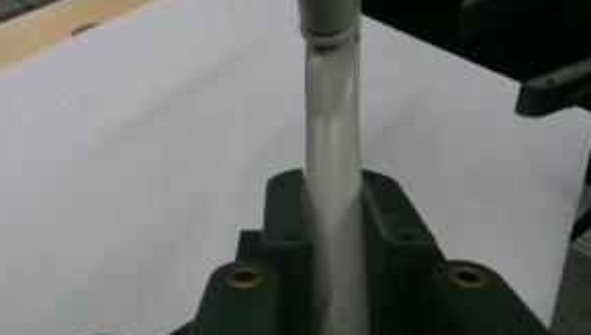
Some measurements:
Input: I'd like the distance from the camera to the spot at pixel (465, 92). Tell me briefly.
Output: It's 49.3 cm away.
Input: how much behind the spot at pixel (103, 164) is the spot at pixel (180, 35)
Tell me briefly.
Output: It's 13.4 cm deeper.
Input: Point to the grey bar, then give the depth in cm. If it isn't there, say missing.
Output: (330, 176), 10.5 cm
